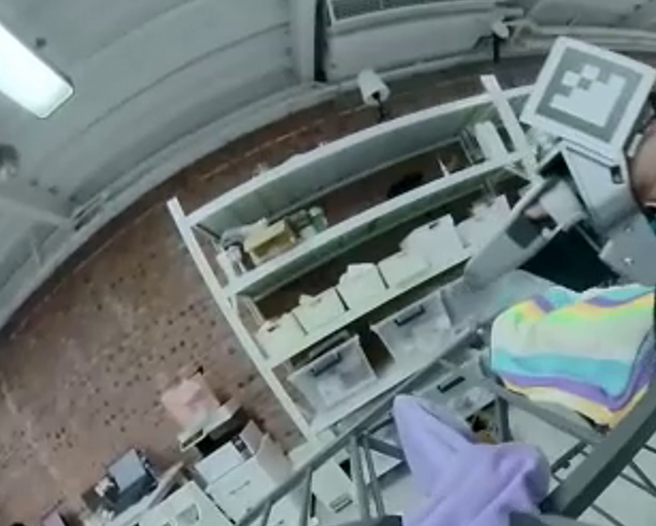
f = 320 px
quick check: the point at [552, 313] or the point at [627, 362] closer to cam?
That's the point at [627, 362].
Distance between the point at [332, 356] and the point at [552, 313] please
Approximately 1.35 meters.
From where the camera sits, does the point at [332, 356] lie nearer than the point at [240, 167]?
yep
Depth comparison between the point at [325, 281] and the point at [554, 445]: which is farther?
The point at [325, 281], I'd say.
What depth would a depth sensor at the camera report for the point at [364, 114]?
That's 2.59 meters.
